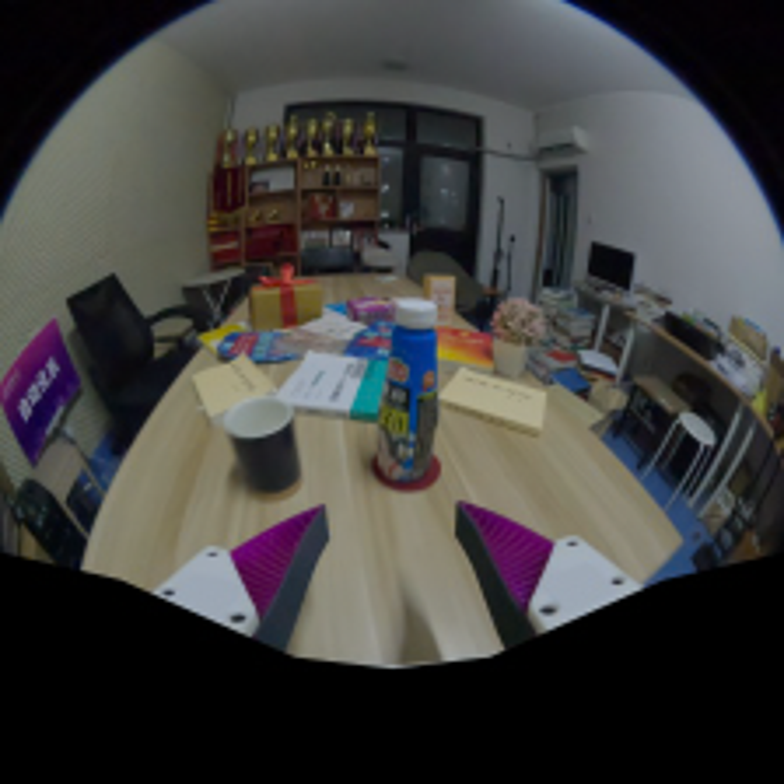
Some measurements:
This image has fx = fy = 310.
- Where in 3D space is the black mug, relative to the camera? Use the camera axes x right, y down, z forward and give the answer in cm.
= (-13.0, 4.6, 28.7)
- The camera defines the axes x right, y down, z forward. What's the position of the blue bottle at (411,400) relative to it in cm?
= (1.8, 1.1, 32.4)
